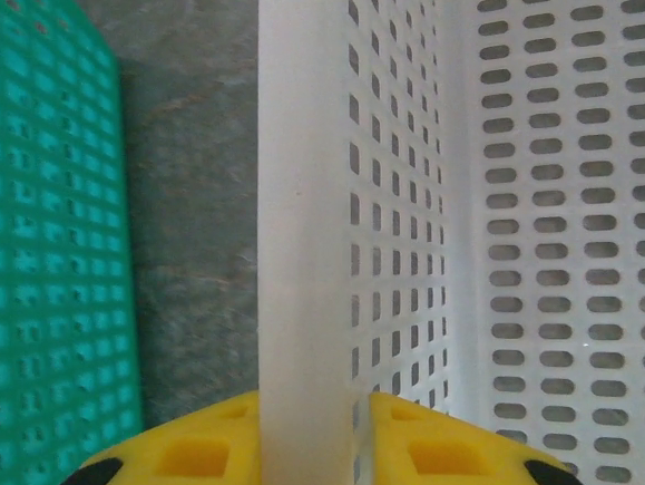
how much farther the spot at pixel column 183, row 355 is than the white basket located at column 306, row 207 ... 0.122m
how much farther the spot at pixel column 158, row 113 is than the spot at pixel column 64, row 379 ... 0.068m
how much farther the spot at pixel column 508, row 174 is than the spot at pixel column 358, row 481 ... 0.094m
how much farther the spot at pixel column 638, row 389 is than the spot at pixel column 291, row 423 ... 0.087m
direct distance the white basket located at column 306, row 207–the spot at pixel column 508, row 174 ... 0.124m
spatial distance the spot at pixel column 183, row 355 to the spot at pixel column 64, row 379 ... 0.060m
